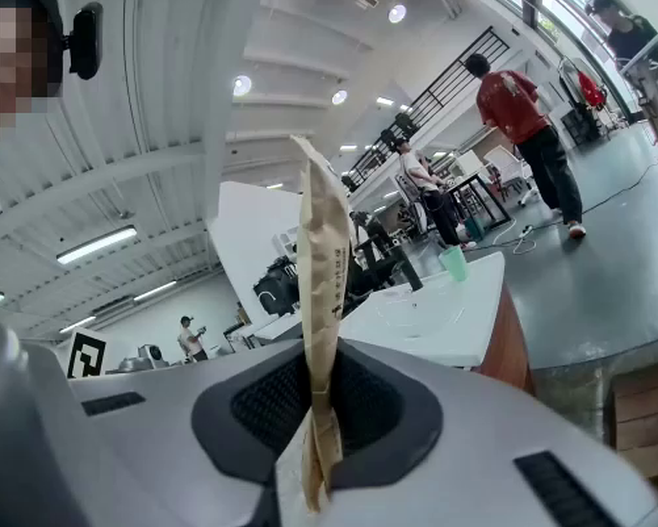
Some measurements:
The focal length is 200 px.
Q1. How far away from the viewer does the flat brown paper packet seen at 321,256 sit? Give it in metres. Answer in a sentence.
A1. Along the camera's viewing axis, the flat brown paper packet seen at 321,256 is 0.07 metres out.

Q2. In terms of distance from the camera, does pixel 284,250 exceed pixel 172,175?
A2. Yes

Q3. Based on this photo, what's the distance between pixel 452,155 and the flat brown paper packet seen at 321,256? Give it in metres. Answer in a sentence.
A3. The Euclidean distance from pixel 452,155 to the flat brown paper packet seen at 321,256 measures 8.39 metres.

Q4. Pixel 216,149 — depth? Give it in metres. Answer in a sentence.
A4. Pixel 216,149 lies at roughly 1.68 metres from the camera.

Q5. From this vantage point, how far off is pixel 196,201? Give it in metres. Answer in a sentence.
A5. From where the picture was taken, pixel 196,201 is about 2.62 metres away.

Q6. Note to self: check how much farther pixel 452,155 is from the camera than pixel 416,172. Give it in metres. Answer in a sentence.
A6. The offset in depth of pixel 452,155 relative to pixel 416,172 is 3.86 metres.

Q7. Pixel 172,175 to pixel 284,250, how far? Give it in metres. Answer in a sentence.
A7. The real-world distance between pixel 172,175 and pixel 284,250 is approximately 2.50 metres.

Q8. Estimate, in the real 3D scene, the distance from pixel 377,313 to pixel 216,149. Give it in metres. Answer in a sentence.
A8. Pixel 377,313 and pixel 216,149 sit about 2.13 metres from each other.

